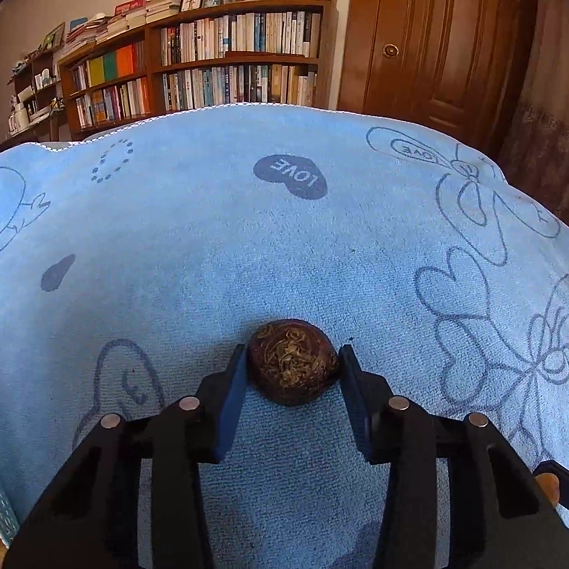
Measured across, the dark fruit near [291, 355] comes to 1.5in.
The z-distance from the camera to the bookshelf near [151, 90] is 37.6in.
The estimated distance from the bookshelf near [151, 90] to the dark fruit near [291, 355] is 58.2in.
